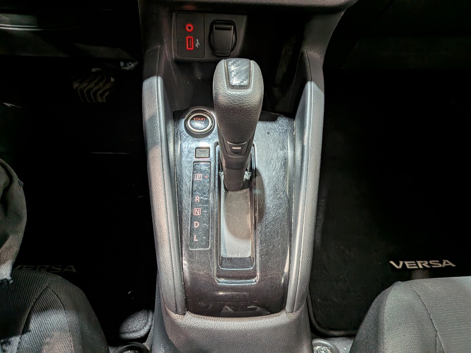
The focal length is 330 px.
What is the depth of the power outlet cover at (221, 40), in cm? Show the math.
Opposite edges: (222, 21), (222, 56)
True size ≈ 5.0 cm
Apparent size = 56 - 21 = 35 px
Distance from the camera = focal length · true size / apparent size = 330 · 5.0 / 35 = 47.1 cm
